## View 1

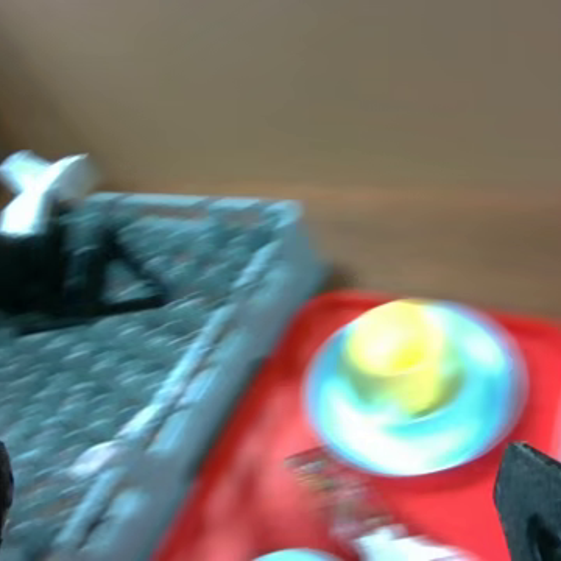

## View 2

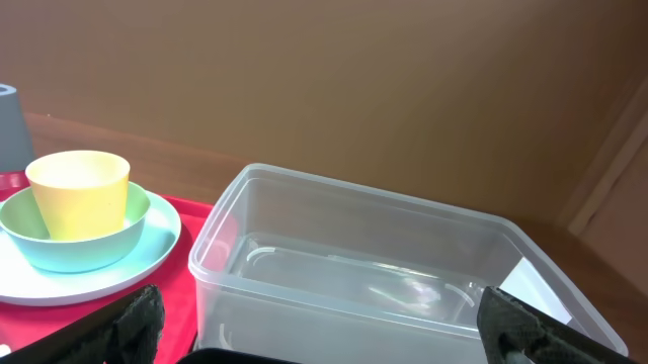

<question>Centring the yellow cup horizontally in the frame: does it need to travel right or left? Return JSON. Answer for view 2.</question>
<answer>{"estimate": "right"}</answer>
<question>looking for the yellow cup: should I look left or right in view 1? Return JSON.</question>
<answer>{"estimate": "right"}</answer>
